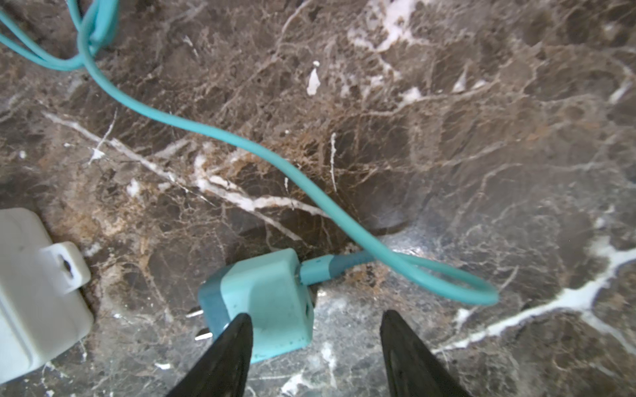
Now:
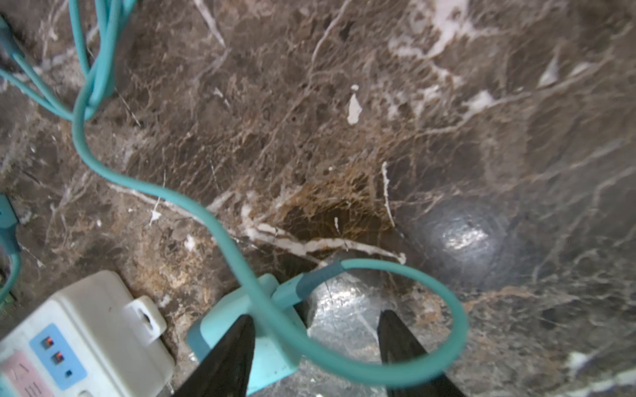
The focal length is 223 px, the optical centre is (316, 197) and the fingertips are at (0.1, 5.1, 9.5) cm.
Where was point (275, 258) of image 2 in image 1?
[223, 212]
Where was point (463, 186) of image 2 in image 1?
[393, 162]
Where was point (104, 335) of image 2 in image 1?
[10, 275]
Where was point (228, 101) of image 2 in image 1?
[196, 51]
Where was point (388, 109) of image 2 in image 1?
[341, 87]
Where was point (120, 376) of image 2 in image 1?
[23, 322]
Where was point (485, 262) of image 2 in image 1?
[404, 229]
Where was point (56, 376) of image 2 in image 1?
out of view
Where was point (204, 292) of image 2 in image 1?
[142, 242]
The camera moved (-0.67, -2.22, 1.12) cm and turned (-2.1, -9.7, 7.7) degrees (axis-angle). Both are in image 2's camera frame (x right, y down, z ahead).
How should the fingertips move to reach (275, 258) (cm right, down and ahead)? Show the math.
In image 1: (223, 212)
Lens distortion: small
Corrected for the turn = (223, 212) rotated by (2.1, 9.7, -7.7) degrees = (267, 212)
Disparity in y = 212 − 258 = -46 px
Pixels from centre = 212 − 197 = 15 px
Depth = (focal length × move down − pixels from centre × move ahead) ÷ disparity = (223 × (-2.22) − 15 × 1.12) ÷ (-46) = (-495.06 − 16.8) ÷ (-46) = -511.86 ÷ (-46) = 11.1 cm
Right of the camera = (x − centre x) × depth ÷ focal length = (275 − 316) × 11.1 ÷ 223 = -2.0 cm
Down from the camera = (y − centre y) × depth ÷ focal length = (258 − 197) × 11.1 ÷ 223 = 3.0 cm
From the fingertips = (right, down, depth) − fingertips = (-2.0, 3.0, 11.1) − (0.1, 5.1, 9.5) = (-2.1, -2.1, 1.6) cm
If I closed now, would that point be between the fingertips? no
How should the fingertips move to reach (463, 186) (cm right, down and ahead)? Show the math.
In image 1: (393, 162)
Lens distortion: small
Corrected for the turn = (393, 162) rotated by (2.1, 9.7, -7.7) degrees = (432, 137)
Disparity in y = 137 − 186 = -49 px
Pixels from centre = 137 − 197 = -60 px
Depth = (focal length × move down − pixels from centre × move ahead) ÷ disparity = (223 × (-2.22) − (-60) × 1.12) ÷ (-49) = (-495.06 − (-67.2)) ÷ (-49) = -427.86 ÷ (-49) = 8.7 cm
Right of the camera = (x − centre x) × depth ÷ focal length = (463 − 316) × 8.7 ÷ 223 = 5.7 cm
Down from the camera = (y − centre y) × depth ÷ focal length = (186 − 197) × 8.7 ÷ 223 = -0.4 cm
From the fingertips = (right, down, depth) − fingertips = (5.7, -0.4, 8.7) − (0.1, 5.1, 9.5) = (5.6, -5.5, -0.8) cm
If I closed now, would that point be between the fingertips? no
